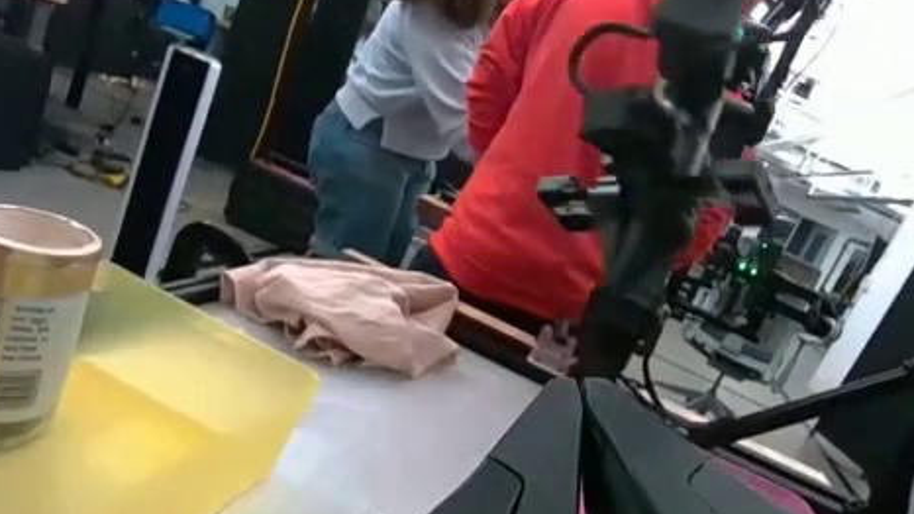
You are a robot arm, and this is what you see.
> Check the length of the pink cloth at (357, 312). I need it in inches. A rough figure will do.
9 in
